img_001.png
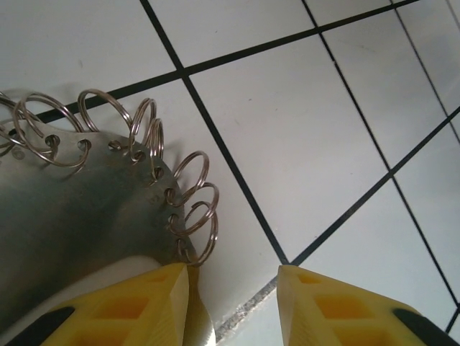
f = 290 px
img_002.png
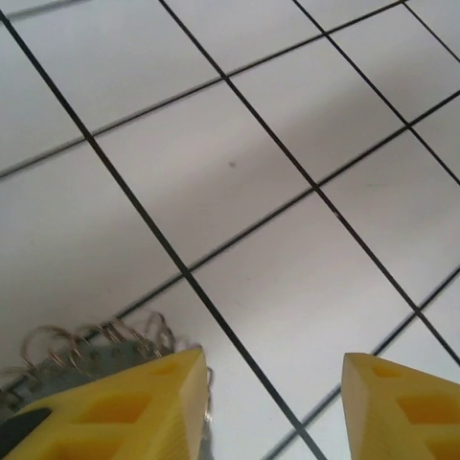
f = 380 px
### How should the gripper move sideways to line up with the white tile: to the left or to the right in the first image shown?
right

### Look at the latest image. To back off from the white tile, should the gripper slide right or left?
left

